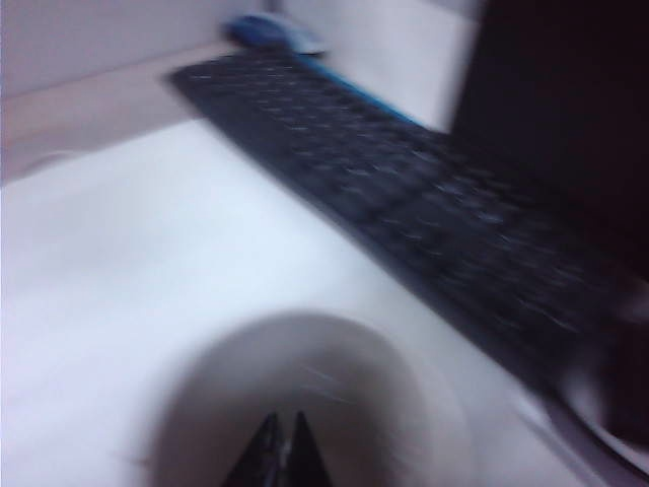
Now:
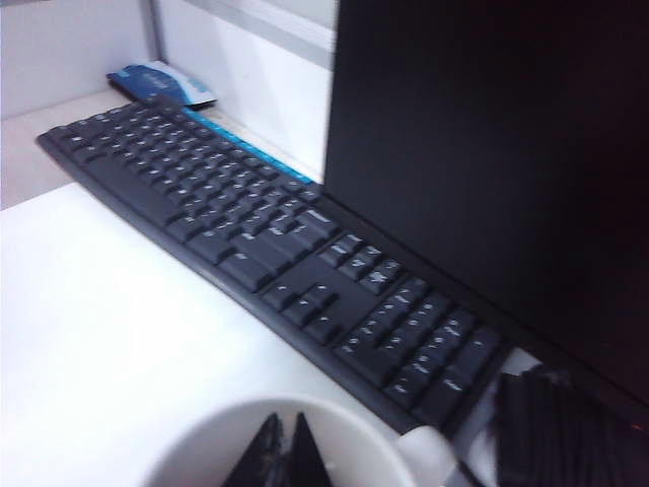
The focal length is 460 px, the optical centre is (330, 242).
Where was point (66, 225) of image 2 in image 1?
[192, 156]
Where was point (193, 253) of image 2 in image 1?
[305, 184]
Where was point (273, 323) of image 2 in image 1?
[379, 253]
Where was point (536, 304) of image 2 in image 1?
out of view
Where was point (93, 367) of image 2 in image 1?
[214, 278]
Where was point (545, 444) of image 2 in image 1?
out of view
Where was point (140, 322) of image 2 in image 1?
[255, 244]
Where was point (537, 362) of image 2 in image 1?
out of view
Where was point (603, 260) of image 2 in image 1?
out of view
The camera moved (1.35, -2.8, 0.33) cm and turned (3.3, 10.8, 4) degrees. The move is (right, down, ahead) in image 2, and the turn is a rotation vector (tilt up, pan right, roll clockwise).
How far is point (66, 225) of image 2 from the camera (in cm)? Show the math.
Match in image 1: (192, 156)
Lens distortion: small
With the camera's turn undone = (192, 156) rotated by (-3.3, -10.8, -4) degrees = (87, 191)
Disparity in y = 191 - 225 = -34 px
Pixels from centre = 191 - 242 = -51 px
Depth = (focal length * move down - pixels from centre * move ahead) / disparity = (460 * (-2.8) - (-51) * 0.33) / (-34) = (-1288 - (-16.83)) / (-34) = -1271.17 / (-34) = 37.4 cm
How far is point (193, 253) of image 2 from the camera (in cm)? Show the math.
Match in image 1: (305, 184)
Lens distortion: small
With the camera's turn undone = (305, 184) rotated by (-3.3, -10.8, -4) degrees = (213, 215)
Disparity in y = 215 - 253 = -38 px
Pixels from centre = 215 - 242 = -27 px
Depth = (focal length * move down - pixels from centre * move ahead) / disparity = (460 * (-2.8) - (-27) * 0.33) / (-38) = (-1288 - (-8.91)) / (-38) = -1279.09 / (-38) = 33.7 cm
